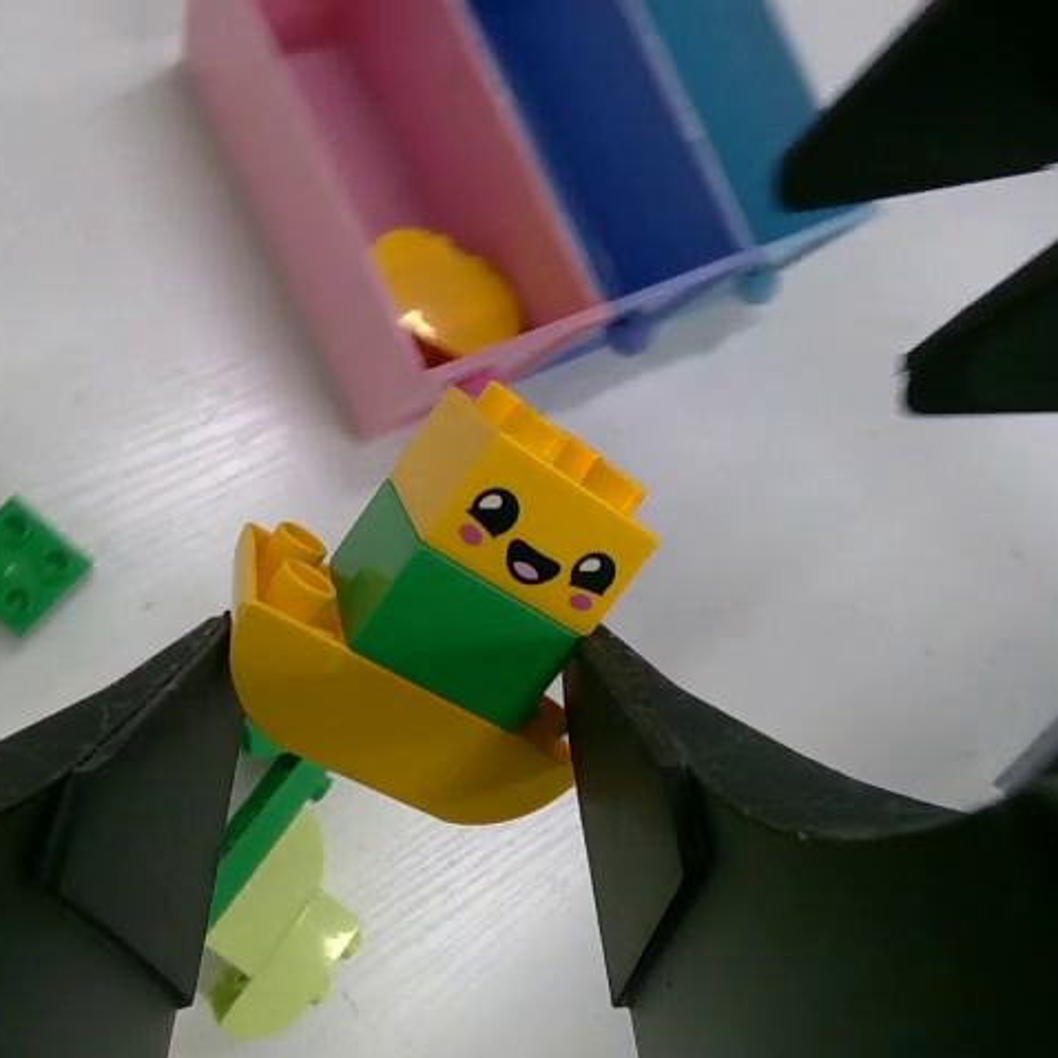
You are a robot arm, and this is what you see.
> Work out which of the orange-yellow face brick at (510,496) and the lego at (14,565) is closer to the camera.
The orange-yellow face brick.
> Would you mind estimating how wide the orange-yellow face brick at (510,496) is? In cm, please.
2.5 centimeters.
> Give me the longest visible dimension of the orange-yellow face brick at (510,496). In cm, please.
4.0 centimeters.
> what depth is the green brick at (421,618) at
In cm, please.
12.7 centimeters.
